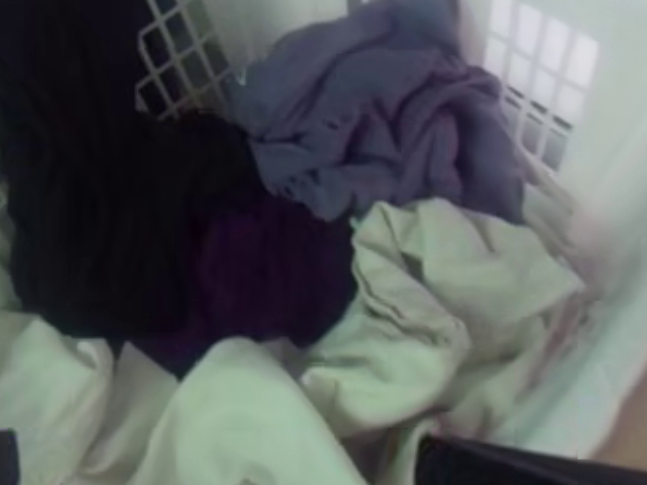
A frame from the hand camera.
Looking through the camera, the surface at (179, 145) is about 47.9 cm away.
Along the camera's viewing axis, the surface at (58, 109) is 40.4 cm out.
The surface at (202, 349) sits 44.6 cm from the camera.
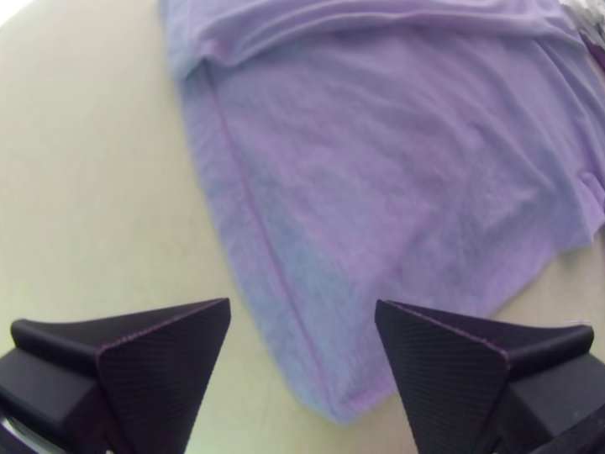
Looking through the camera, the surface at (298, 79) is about 16.3 cm away.
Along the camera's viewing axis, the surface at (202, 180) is 14.7 cm out.
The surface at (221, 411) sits 12.8 cm from the camera.
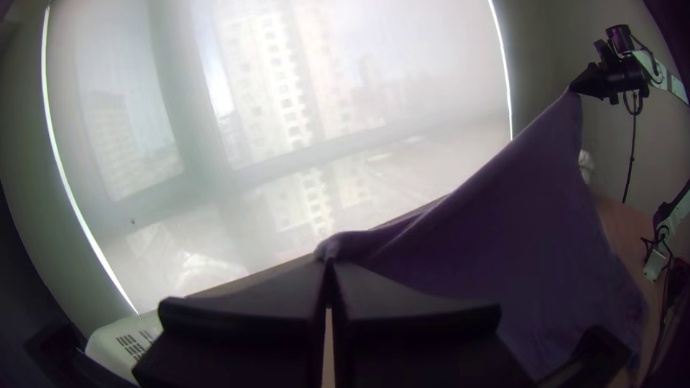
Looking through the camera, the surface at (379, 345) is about 4.0 cm away.
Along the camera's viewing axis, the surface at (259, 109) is 67.6 cm out.
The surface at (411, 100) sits 79.7 cm from the camera.
